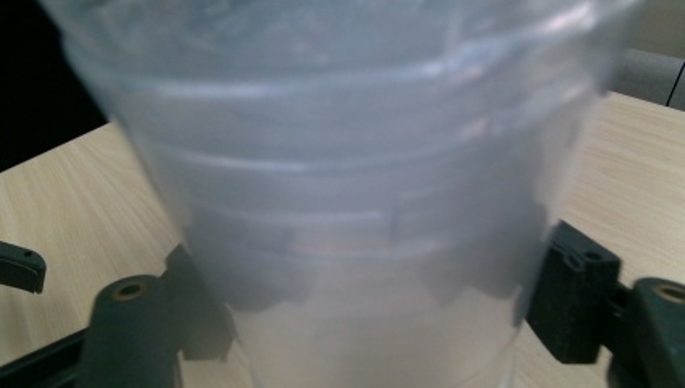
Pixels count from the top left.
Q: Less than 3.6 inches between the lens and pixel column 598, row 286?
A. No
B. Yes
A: B.
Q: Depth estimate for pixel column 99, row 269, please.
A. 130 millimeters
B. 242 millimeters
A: B.
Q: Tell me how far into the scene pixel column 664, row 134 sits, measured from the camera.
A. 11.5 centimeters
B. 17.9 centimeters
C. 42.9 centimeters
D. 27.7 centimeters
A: D.
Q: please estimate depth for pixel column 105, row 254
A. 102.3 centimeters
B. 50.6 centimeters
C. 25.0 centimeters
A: C.
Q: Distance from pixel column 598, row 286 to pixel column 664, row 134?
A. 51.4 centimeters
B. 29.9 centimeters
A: B.
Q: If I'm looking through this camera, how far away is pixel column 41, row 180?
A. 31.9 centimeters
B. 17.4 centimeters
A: A.
